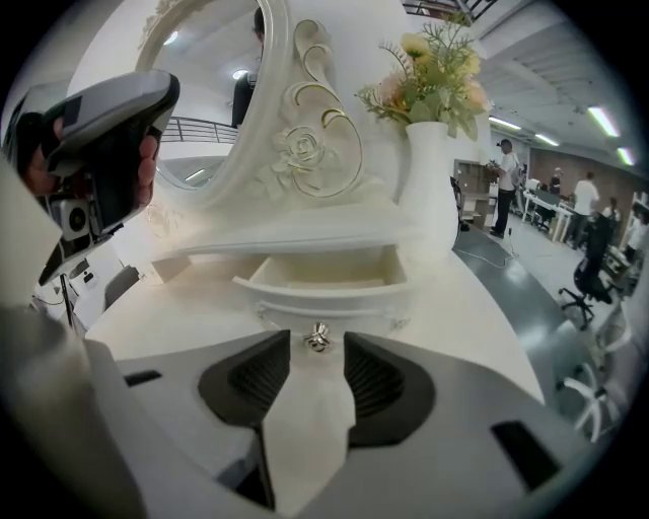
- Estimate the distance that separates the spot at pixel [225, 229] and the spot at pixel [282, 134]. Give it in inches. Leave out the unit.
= 8.7
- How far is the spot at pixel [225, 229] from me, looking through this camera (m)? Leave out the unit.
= 0.299
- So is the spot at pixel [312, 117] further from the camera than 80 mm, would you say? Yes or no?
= yes
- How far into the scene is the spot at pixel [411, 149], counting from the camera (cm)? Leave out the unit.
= 18.2
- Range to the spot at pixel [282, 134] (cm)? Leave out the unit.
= 19.6
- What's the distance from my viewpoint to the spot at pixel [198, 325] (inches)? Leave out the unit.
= 7.4
